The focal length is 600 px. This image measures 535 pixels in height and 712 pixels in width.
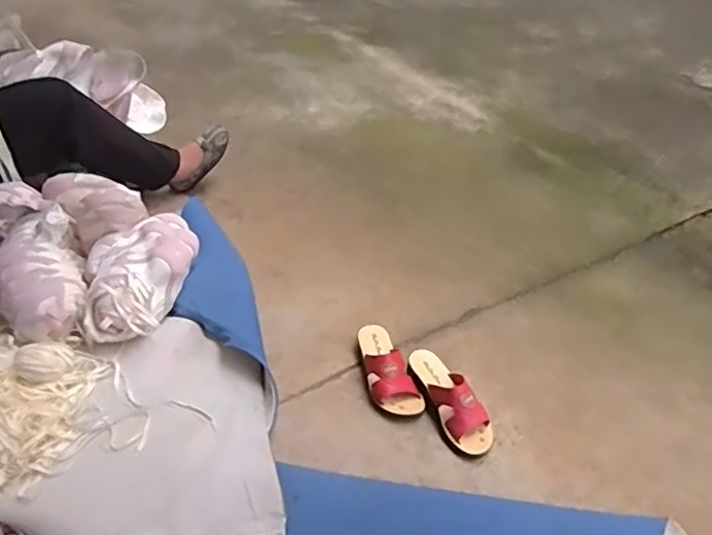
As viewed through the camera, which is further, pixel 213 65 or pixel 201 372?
pixel 213 65

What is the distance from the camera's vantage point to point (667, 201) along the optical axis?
70.86 inches

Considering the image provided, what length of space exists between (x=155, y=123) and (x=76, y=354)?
72.3cm

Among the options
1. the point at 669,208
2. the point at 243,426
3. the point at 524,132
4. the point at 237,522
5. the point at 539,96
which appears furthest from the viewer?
the point at 539,96

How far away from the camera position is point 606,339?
1.30m

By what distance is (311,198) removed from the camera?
1.65m

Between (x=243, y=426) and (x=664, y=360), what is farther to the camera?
(x=664, y=360)

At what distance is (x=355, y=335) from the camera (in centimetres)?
125.5

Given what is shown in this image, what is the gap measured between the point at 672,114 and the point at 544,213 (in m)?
1.12

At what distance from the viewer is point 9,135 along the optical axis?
126.0 centimetres

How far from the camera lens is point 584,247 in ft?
5.17

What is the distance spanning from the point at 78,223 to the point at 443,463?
0.89m

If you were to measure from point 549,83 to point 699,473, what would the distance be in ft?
6.31

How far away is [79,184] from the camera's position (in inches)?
48.36

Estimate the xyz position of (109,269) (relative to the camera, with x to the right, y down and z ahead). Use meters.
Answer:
(-0.496, 0.003, 1.201)

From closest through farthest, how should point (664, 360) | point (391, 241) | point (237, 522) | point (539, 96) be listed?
1. point (237, 522)
2. point (664, 360)
3. point (391, 241)
4. point (539, 96)

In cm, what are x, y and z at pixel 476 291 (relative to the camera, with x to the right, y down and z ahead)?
(28.4, 5.7, 140.1)

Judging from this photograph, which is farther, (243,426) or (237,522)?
(243,426)

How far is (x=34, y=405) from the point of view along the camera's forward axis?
1039 mm

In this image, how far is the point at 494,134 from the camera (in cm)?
205.4

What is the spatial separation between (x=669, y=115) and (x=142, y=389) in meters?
2.23

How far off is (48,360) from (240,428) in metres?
0.38

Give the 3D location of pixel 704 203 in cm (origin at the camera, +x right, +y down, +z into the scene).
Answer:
(104.7, -19.3, 179.4)
